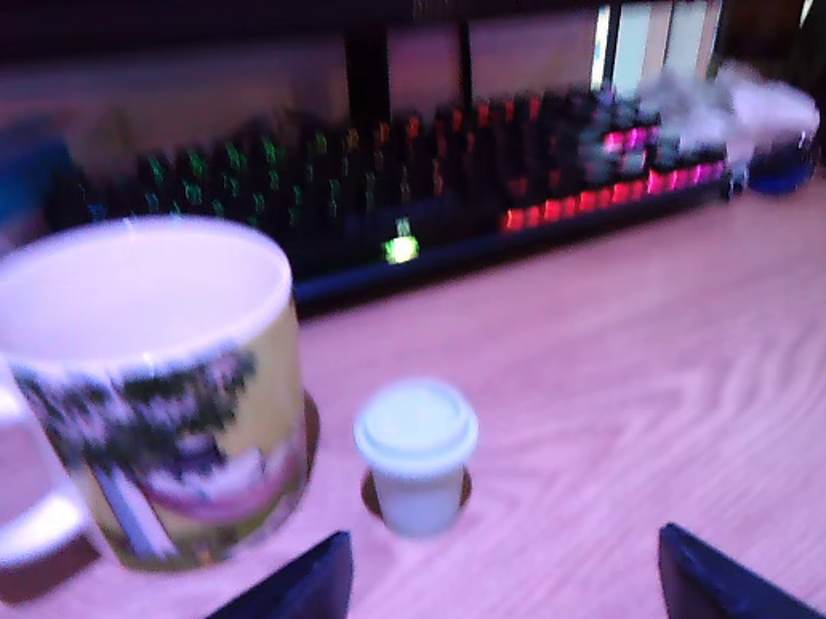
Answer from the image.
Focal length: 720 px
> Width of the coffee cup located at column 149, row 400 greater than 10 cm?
no
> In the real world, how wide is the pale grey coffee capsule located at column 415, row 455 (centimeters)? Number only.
3.5
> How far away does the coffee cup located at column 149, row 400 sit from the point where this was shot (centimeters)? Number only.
17.4
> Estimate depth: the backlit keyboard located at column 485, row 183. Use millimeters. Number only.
369
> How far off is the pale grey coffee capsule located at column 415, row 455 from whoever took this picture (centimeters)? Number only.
20.4
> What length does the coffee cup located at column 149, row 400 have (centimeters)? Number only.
10.9
